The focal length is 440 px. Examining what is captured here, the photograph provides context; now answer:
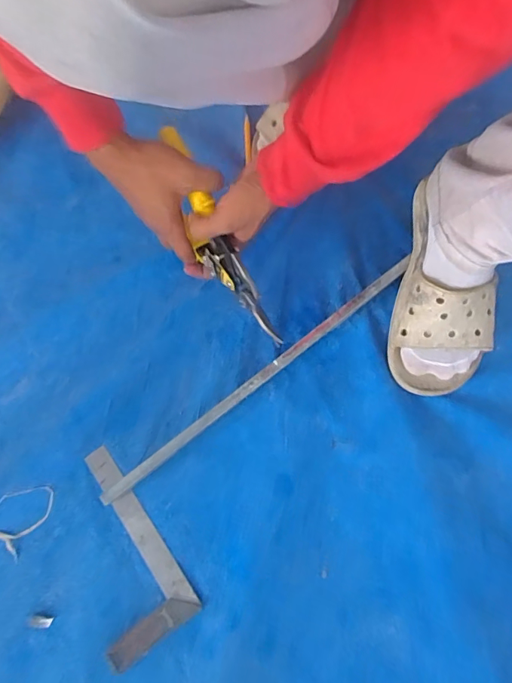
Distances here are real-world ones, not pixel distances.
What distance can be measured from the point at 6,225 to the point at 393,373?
551 millimetres

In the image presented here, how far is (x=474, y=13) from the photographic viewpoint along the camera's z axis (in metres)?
0.260

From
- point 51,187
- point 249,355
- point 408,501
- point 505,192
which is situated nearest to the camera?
point 505,192

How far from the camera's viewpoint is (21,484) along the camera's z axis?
48.5cm

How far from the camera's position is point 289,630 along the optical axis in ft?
1.474

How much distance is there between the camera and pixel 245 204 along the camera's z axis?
1.372ft

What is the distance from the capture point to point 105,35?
16.8 cm

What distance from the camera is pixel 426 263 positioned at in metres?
0.489

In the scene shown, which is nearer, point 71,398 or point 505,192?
point 505,192

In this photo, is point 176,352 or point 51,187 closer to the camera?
point 176,352

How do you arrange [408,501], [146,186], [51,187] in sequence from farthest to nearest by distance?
[51,187] → [408,501] → [146,186]

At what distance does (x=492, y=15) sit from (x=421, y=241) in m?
0.269

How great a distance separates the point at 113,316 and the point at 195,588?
0.329m

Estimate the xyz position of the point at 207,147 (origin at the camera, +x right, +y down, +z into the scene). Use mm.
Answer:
(-72, -287, 646)

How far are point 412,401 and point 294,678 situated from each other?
0.310m

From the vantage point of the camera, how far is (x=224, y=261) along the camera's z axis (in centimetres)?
46.0

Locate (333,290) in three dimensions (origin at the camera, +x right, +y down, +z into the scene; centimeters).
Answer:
(9.9, -6.5, 55.8)

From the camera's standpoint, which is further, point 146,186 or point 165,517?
point 165,517

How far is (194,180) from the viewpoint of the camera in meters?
0.417

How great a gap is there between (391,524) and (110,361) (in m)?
0.371

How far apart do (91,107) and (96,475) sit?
0.375 meters

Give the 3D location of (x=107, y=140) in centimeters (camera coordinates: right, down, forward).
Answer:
(-12.8, -17.3, 37.4)

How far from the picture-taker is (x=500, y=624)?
1.435 feet
